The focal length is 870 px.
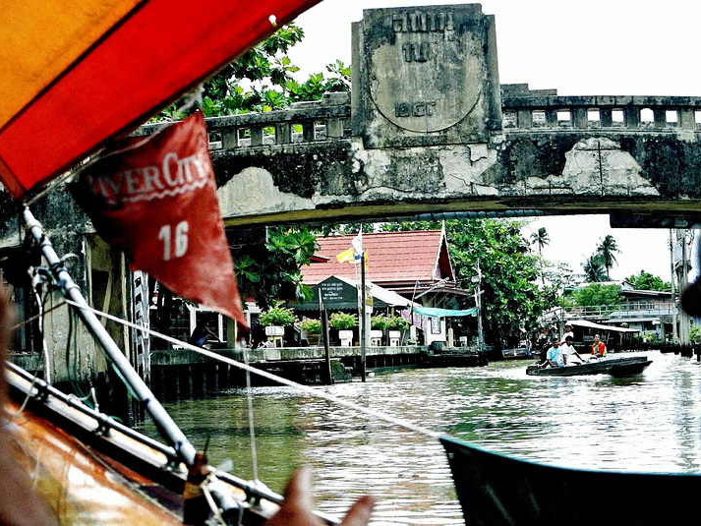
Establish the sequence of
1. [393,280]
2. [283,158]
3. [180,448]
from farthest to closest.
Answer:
[393,280] > [283,158] > [180,448]

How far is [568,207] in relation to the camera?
11295 millimetres

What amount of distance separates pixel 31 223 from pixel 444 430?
7.70 meters

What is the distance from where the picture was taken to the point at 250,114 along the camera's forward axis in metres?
10.7

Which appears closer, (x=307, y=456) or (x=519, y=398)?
(x=307, y=456)

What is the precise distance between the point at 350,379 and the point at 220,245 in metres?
19.8

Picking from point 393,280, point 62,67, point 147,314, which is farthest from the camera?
point 393,280

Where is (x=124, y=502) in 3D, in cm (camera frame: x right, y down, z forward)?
(-92, 98, 352)

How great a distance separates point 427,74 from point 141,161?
22.2 ft

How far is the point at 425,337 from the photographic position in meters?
44.1

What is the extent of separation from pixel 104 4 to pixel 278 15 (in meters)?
0.79

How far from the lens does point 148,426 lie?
38.7 feet

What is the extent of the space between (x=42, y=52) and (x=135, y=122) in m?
0.60

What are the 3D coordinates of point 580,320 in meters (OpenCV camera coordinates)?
(18.74, 4.65, 70.89)

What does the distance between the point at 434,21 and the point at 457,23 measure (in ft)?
0.92

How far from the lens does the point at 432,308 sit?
39.5m

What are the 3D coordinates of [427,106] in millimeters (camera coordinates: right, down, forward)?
(905, -1845, 10257)

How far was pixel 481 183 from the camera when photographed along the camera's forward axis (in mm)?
10324

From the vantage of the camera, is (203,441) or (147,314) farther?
(147,314)

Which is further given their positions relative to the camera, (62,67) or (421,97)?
(421,97)

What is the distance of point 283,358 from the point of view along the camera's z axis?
21848 mm

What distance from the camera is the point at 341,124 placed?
10.5 meters

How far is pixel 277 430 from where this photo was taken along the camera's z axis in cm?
1159
